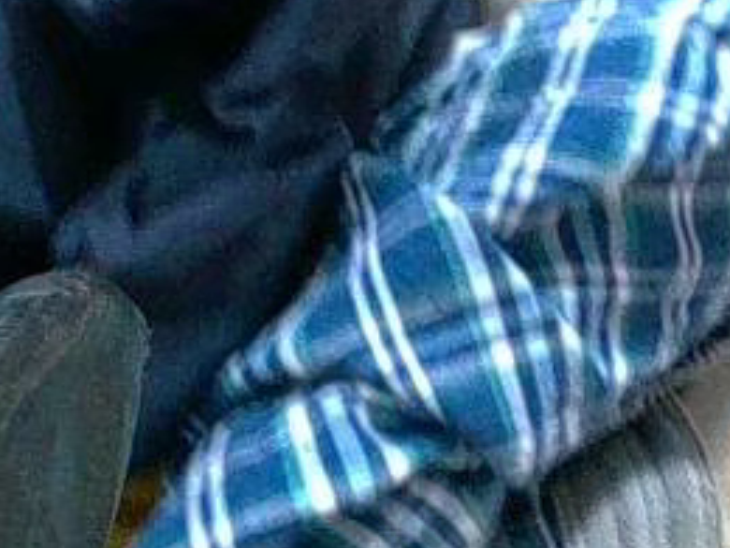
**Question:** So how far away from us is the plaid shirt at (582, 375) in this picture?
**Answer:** 17.7 centimeters

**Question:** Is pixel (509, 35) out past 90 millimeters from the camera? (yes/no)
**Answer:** yes

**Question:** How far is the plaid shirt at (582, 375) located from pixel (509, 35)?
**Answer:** 5.7 centimeters

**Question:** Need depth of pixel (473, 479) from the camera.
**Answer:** 18.0 centimeters

